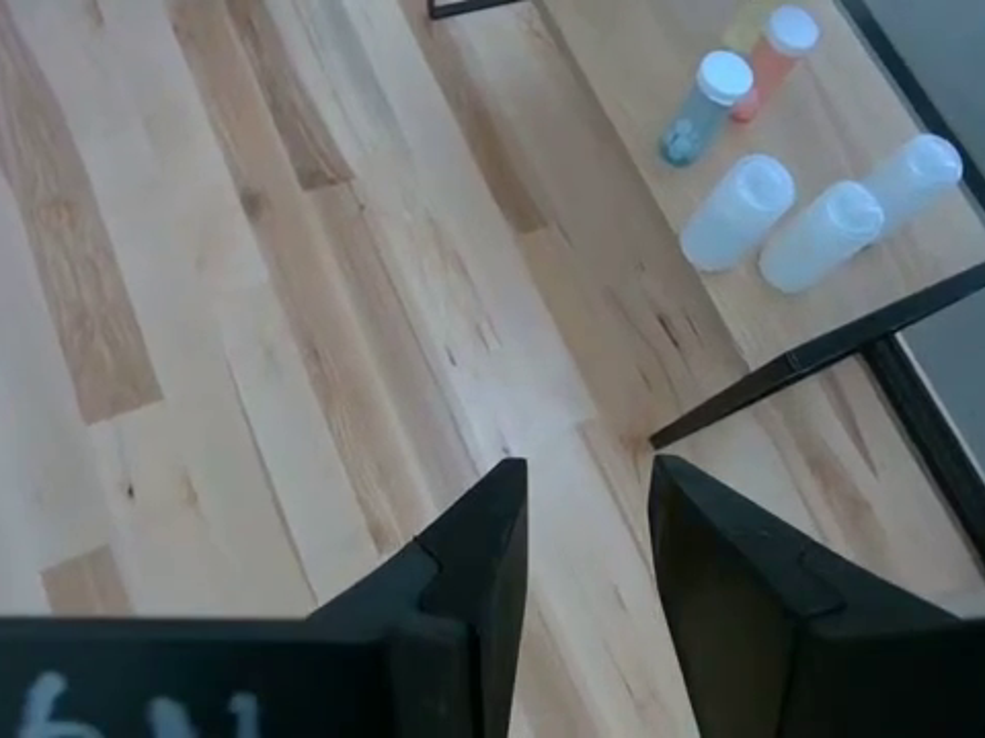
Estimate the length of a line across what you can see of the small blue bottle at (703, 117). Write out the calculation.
True size ≈ 6.2 cm
Edge pixels: (679, 164), (737, 55)
Size in pixels = sqrt((737 - 679)^2 + (164 - 55)^2) = 123 px
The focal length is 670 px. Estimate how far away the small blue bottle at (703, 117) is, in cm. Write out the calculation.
Distance from the camera = focal length * true size / size in pixels = 670 * 6.2 / 123 = 33.8 cm
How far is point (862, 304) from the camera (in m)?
0.37
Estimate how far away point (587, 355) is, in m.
0.49
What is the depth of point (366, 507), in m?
0.43
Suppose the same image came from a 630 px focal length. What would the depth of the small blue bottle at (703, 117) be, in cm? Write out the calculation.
Distance from the camera = focal length * true size / size in pixels = 630 * 6.2 / 123 = 31.8 cm
